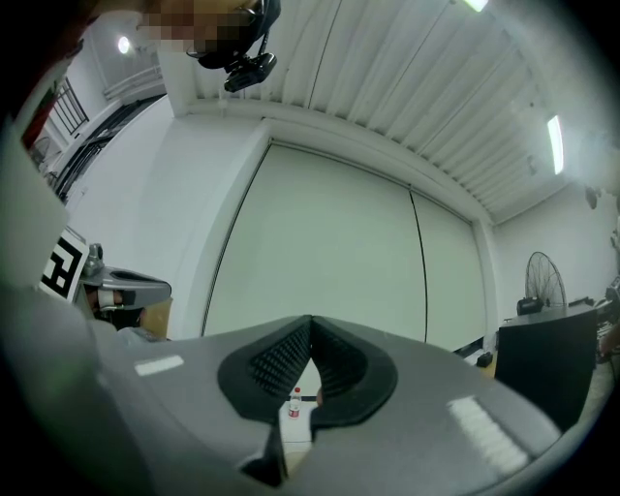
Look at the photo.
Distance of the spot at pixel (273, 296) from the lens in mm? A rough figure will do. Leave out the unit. 861
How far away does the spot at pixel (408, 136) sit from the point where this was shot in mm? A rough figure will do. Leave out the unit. 1287
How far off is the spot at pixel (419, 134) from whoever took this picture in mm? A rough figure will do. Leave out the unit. 1223
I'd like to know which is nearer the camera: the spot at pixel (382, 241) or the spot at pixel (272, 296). spot at pixel (272, 296)
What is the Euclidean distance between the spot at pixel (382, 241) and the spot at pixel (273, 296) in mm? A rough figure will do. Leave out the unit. 966
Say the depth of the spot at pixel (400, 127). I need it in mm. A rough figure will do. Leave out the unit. 1232
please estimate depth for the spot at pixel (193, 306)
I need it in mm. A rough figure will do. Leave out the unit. 609
